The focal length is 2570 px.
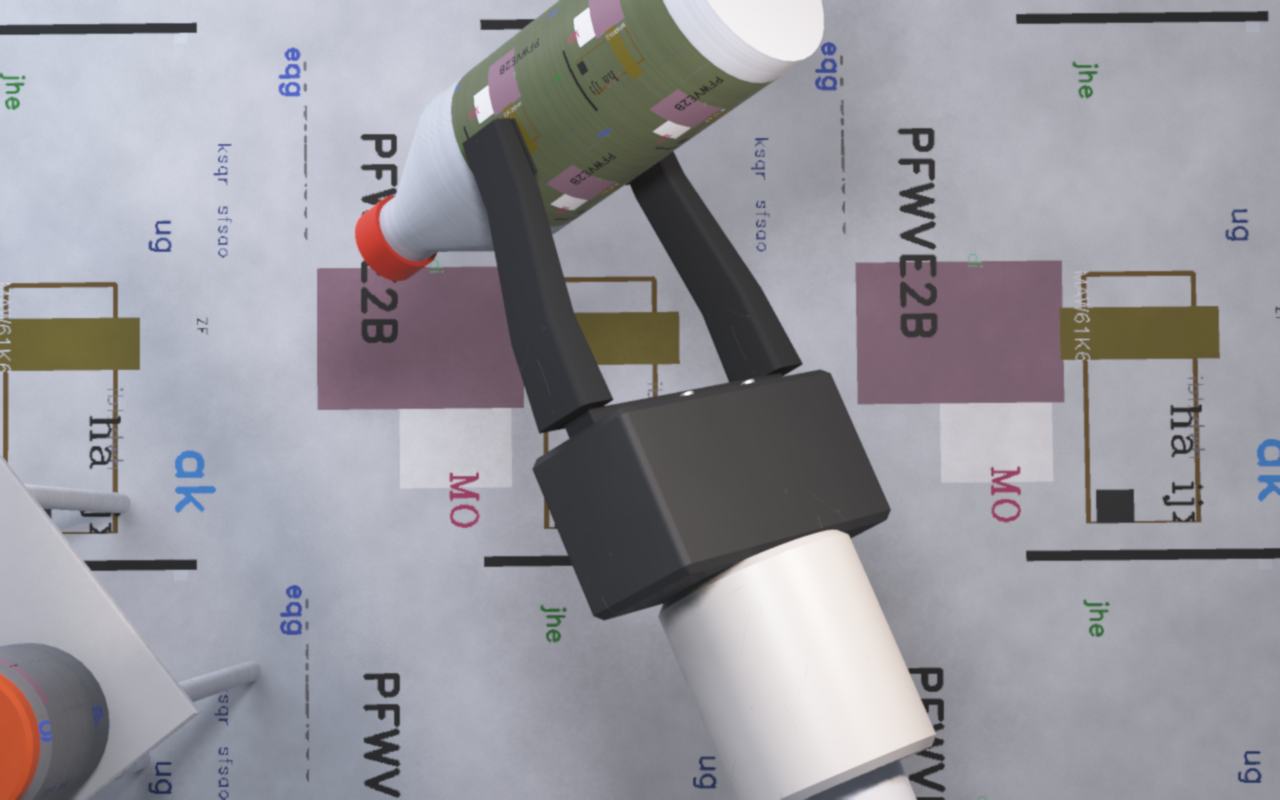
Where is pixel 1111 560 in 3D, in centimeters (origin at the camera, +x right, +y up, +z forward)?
(23.6, -8.0, 128.8)

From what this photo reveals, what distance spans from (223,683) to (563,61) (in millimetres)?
420

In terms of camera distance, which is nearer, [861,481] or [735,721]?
[735,721]

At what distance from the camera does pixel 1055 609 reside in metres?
1.286

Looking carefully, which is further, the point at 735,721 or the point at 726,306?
the point at 726,306

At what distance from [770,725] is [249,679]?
0.469 m

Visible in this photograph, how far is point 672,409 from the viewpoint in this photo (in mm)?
856

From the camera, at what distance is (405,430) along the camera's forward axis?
1292 millimetres

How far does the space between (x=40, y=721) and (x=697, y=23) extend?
13.86 inches

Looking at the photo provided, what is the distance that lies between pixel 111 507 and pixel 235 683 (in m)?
0.112

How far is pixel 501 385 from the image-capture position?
4.243 ft

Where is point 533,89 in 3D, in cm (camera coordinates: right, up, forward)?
(-3.6, 10.6, 88.1)

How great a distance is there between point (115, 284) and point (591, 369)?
0.508m

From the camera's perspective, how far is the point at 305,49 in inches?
51.29

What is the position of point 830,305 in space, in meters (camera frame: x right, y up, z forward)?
(0.096, 0.048, 1.295)

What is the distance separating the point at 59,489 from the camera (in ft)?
3.746

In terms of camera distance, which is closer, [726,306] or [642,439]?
[642,439]

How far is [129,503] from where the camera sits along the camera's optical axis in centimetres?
128.8

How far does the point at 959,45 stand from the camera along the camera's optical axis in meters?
1.302

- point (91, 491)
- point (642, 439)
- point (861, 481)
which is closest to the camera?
point (642, 439)

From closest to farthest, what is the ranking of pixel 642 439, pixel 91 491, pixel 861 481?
1. pixel 642 439
2. pixel 861 481
3. pixel 91 491

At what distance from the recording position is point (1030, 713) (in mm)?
1283

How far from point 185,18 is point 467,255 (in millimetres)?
188
